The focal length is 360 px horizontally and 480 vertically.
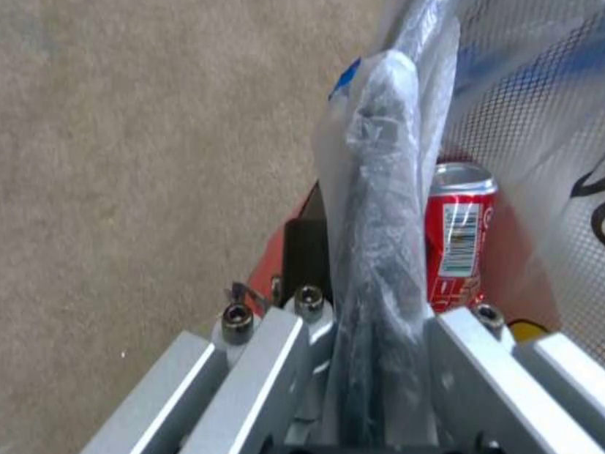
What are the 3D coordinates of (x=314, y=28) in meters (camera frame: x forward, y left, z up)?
(0.667, -0.023, 0.282)

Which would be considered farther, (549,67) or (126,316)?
(126,316)

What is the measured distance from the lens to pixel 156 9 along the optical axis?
1.934 ft

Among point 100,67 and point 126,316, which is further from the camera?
point 100,67

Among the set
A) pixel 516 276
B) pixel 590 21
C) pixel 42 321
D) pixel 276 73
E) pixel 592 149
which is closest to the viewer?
pixel 590 21

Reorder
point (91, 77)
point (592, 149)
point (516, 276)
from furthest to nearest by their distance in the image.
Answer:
point (91, 77)
point (516, 276)
point (592, 149)

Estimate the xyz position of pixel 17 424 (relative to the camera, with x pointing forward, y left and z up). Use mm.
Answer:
(344, 273, -142)

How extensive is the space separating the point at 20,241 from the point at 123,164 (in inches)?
5.17

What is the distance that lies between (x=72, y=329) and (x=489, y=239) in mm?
406

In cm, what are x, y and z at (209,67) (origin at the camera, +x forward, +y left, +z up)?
(56.8, 14.9, 19.2)

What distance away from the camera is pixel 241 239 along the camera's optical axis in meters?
0.471

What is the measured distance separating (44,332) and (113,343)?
0.070m

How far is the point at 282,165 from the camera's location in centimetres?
53.0

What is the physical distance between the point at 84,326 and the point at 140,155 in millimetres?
180

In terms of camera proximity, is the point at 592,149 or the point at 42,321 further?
the point at 42,321

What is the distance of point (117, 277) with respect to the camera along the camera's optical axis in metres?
0.415

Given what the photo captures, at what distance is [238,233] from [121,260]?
5.61 inches

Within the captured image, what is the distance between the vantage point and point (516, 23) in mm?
156

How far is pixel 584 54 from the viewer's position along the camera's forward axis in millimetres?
158

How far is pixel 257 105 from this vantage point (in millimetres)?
561

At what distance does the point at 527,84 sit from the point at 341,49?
1.739 feet

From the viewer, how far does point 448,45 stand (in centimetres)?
11.7

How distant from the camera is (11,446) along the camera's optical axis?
0.337 meters
